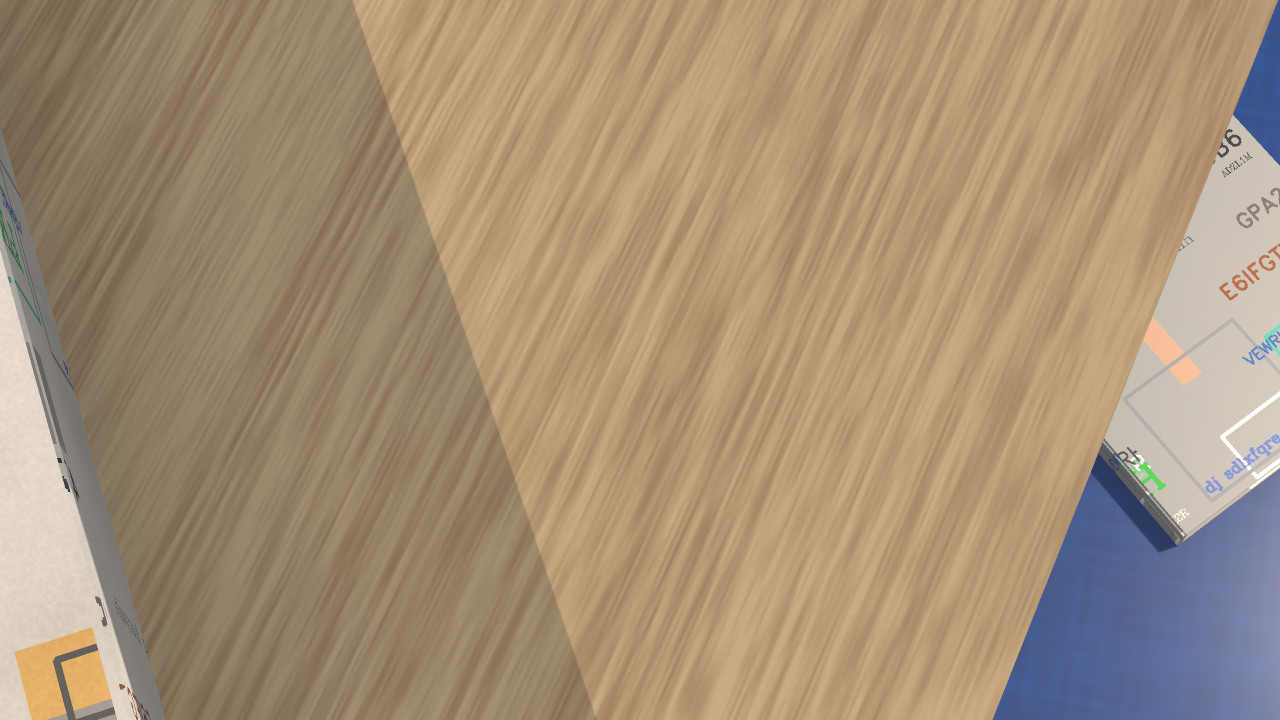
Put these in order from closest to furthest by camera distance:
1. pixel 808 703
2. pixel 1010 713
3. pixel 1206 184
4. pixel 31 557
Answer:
1. pixel 31 557
2. pixel 808 703
3. pixel 1010 713
4. pixel 1206 184

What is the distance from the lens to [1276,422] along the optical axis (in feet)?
3.076

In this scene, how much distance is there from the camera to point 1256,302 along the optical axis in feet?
3.131

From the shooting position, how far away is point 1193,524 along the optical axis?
3.031 feet

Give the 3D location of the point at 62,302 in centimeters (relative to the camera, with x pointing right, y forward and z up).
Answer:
(-9.8, 43.5, 1.0)

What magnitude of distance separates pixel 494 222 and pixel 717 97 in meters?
0.045

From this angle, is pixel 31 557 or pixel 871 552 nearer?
pixel 31 557

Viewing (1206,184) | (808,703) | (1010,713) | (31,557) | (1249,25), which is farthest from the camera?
(1206,184)

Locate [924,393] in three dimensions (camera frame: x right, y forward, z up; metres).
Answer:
(0.048, 0.428, -0.006)

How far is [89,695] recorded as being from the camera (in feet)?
1.211

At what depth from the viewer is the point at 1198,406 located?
3.084 feet

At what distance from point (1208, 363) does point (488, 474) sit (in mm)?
573

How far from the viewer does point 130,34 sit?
0.453m

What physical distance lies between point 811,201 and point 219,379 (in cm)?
10.5

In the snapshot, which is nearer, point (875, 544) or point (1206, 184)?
point (875, 544)

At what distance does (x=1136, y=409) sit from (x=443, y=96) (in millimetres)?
541

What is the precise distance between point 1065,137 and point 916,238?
0.108 feet

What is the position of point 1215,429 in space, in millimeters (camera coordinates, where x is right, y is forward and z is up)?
(211, 937, -25)

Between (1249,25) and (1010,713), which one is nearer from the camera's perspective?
(1249,25)

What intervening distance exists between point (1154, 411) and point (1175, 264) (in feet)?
0.196

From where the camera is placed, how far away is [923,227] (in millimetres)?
439

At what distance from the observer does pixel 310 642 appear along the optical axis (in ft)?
1.357

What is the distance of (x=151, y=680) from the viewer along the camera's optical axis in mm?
405
